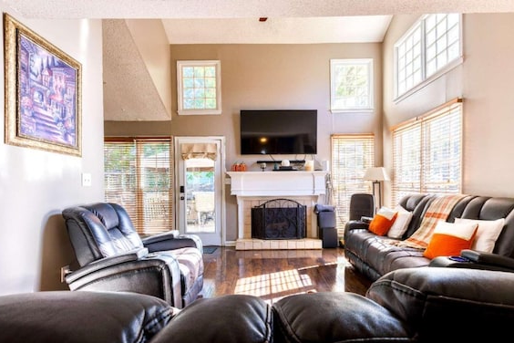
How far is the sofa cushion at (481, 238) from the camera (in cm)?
240.0
